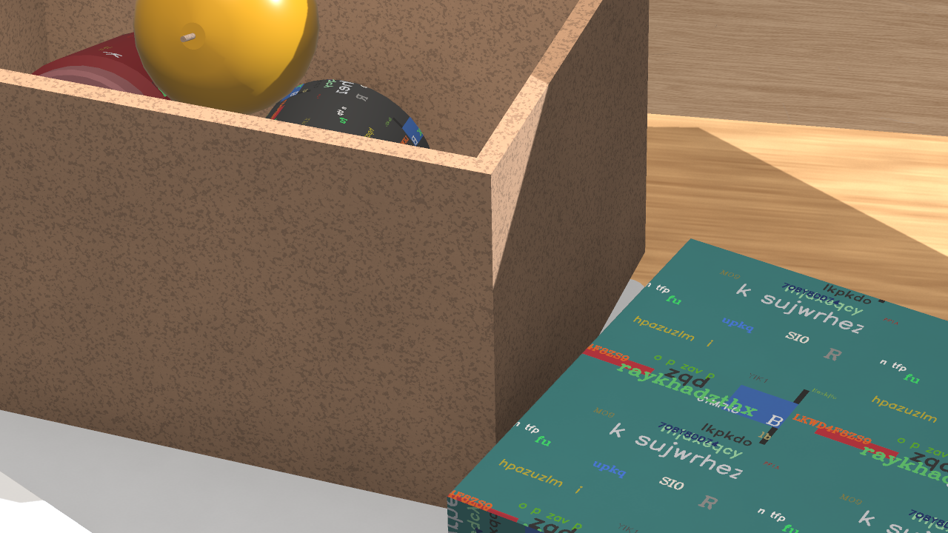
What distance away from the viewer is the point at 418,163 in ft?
4.080

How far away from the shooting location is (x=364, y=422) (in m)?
1.328

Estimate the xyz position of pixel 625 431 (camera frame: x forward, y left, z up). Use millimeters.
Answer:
(1294, -60, -65)

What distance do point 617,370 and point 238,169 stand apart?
177mm

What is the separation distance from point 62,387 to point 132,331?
0.052 metres

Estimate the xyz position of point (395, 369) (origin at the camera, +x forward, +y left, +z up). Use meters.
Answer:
(1.306, 0.032, -0.041)

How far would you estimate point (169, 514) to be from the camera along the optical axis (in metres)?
1.340

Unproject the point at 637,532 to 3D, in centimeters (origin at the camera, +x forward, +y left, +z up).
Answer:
(124.3, -6.2, -10.1)

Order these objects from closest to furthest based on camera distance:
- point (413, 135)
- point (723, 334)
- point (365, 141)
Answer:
point (365, 141) → point (723, 334) → point (413, 135)

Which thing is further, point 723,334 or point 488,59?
point 488,59

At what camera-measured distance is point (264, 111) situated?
59.25 inches

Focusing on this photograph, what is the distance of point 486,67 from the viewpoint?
1.447 m

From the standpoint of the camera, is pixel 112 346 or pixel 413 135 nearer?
pixel 112 346

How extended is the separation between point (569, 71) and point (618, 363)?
0.398ft

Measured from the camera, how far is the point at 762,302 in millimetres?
1363

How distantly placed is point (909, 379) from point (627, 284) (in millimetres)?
185

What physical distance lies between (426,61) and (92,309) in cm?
20.7

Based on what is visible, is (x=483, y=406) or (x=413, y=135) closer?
(x=483, y=406)

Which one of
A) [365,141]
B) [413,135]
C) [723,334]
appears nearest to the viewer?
[365,141]

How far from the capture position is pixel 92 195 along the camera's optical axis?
4.300ft

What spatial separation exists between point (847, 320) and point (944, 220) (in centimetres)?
16.9

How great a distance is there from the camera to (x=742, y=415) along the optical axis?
130.1 centimetres

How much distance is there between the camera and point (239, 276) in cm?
130.8
